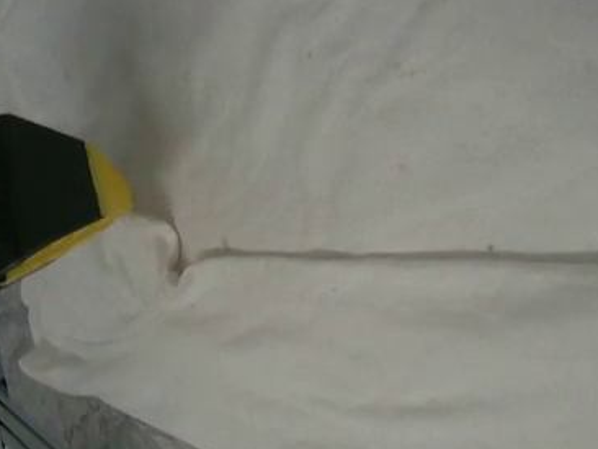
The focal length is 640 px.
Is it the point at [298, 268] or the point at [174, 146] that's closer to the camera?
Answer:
The point at [298, 268].
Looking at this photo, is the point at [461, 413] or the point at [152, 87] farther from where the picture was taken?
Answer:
The point at [152, 87].
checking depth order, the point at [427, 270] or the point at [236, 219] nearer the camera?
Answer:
The point at [427, 270].
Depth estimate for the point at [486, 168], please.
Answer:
About 19.1 cm.
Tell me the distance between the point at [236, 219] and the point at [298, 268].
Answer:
About 4.6 cm.
